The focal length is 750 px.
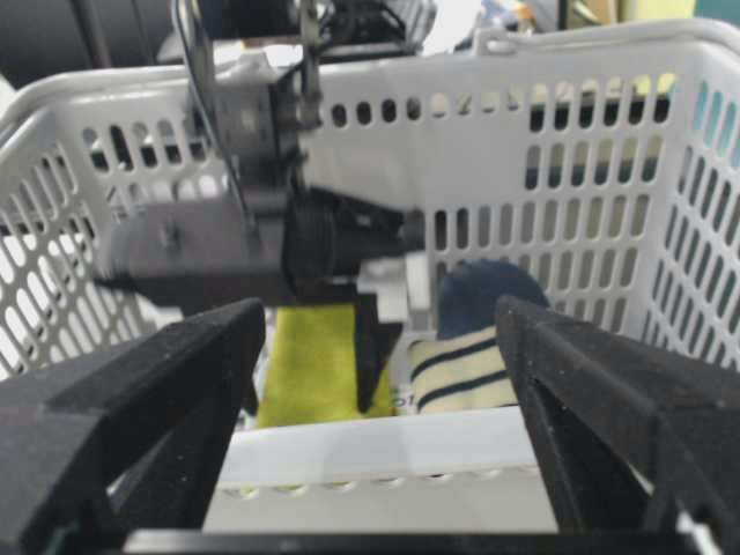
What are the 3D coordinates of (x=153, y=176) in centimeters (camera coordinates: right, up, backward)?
(-12.8, 6.7, -45.3)

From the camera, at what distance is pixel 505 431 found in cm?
21.0

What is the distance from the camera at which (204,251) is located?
12.03 inches

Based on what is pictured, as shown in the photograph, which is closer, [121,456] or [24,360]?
[121,456]

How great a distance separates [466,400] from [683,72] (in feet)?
0.74

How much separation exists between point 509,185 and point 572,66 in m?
0.08

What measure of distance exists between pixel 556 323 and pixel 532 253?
368mm

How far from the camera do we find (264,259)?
298 millimetres

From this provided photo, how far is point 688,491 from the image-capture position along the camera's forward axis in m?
0.09

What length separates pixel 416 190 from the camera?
470 millimetres

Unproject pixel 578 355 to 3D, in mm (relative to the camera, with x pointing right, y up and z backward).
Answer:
(33, -10, -116)

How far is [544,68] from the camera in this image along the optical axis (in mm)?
421

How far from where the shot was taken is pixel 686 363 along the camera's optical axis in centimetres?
10.5

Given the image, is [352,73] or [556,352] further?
[352,73]

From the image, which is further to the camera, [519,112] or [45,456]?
[519,112]

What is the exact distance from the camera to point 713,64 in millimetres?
402

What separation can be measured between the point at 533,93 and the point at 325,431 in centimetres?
29.6

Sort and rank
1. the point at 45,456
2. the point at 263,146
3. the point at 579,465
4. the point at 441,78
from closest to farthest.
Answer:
the point at 45,456 < the point at 579,465 < the point at 263,146 < the point at 441,78

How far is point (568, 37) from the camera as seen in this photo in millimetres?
418

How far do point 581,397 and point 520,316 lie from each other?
0.095 ft

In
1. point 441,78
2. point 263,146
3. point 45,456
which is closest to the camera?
point 45,456

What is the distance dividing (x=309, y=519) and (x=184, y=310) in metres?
0.12

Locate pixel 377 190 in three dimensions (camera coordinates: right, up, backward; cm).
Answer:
(0.8, 6.1, -46.8)
